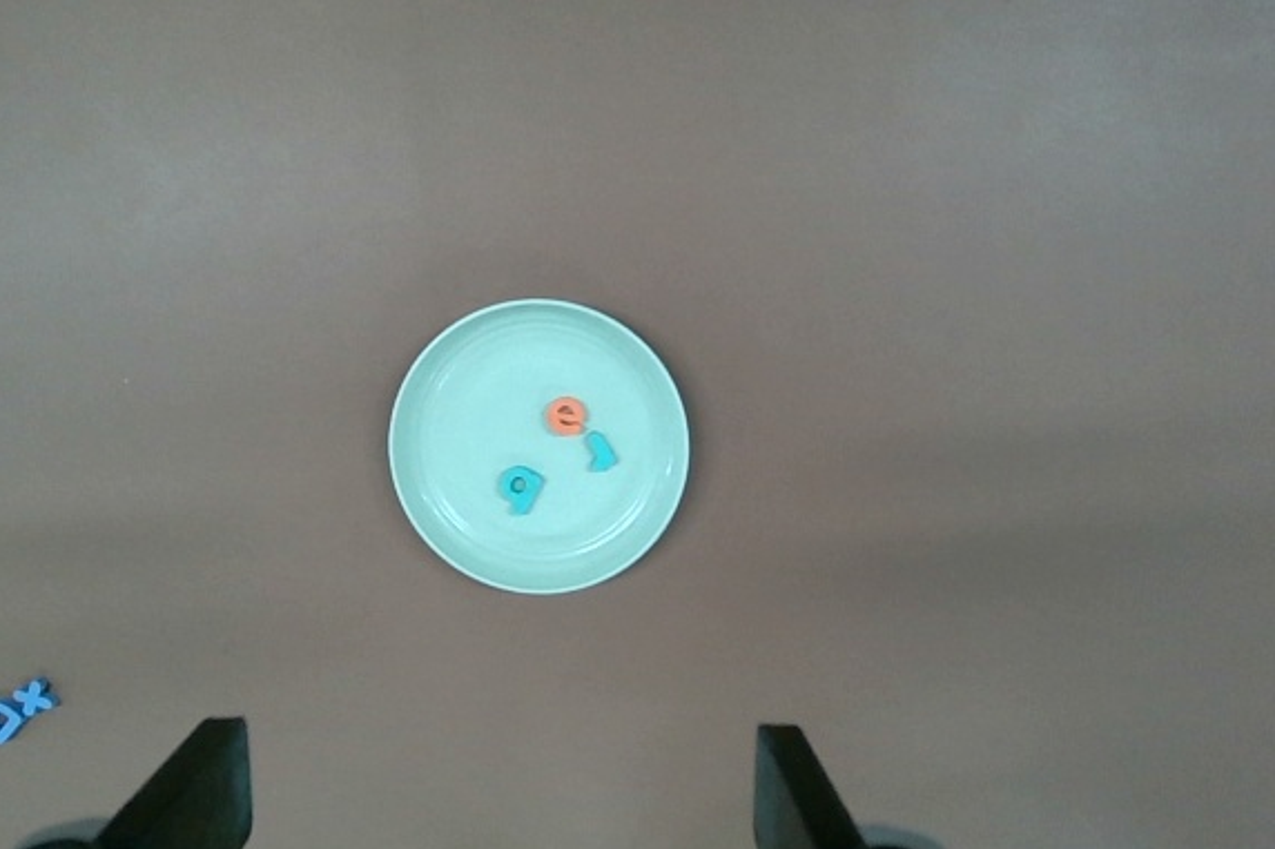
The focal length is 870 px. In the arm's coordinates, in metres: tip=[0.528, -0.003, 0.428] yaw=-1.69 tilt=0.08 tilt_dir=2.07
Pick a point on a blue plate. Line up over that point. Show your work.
Blue plate: at (540, 437)
Where the gripper would land: (584, 416)
Gap right in the image ≈ -0.029 m
Gap up in the image ≈ -0.015 m
Image right, in the arm's axes = (cos(yaw), sin(yaw)) = (cos(-1.69), sin(-1.69)) = (-0.119, -0.993)
Image up, in the arm's axes = (-sin(yaw), cos(yaw)) = (0.993, -0.119)
Move = gap right × image right + gap up × image up = -0.029 × (-0.119, -0.993) + (-0.015) × (0.993, -0.119) = (-0.011, 0.031) m
Target = tip + move = (0.528, -0.003) + (-0.011, 0.031) = (0.517, 0.028) m
Length of the move = √((-0.011)² + 0.031²) = 0.033 m
Lined up before moving (within 0.02 m)? 0.033 ≥ 0.02, so no
